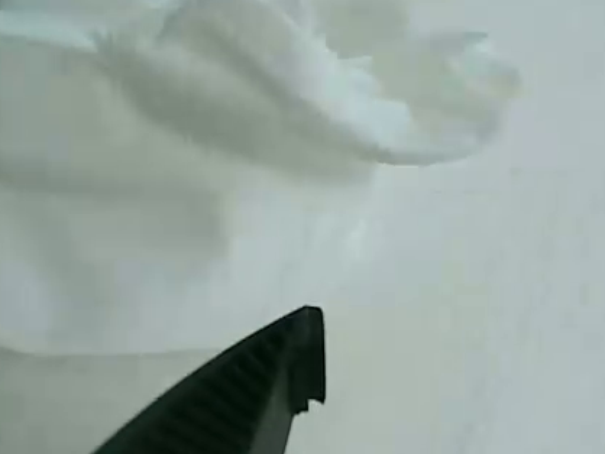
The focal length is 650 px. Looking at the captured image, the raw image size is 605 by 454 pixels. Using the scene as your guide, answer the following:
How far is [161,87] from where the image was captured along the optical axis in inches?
8.22

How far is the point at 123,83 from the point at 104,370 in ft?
0.313

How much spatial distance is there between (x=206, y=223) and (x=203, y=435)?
5.10 inches

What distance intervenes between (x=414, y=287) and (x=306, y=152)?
0.059 meters

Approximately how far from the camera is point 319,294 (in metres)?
0.223

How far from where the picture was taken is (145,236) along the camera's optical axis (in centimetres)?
22.1

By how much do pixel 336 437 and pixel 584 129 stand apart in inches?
5.40

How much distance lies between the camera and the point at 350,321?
224 mm

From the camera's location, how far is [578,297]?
223 millimetres

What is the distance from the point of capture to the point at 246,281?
22.3 centimetres

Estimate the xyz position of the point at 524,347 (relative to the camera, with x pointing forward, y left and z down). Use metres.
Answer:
(0.224, -0.078, 0.043)

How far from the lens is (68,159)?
0.213m

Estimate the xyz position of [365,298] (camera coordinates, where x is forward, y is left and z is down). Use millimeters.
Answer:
(223, -22, 25)

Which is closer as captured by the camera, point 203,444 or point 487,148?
point 203,444

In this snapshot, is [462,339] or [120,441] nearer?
[120,441]

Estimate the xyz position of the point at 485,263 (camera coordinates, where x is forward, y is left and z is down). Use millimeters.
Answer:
(222, -63, 13)

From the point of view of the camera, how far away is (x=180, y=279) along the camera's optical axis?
223 millimetres

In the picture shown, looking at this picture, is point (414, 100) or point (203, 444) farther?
point (414, 100)

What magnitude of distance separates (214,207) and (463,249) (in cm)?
8.6

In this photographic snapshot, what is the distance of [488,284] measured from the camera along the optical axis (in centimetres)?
22.2

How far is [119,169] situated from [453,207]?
0.111 metres
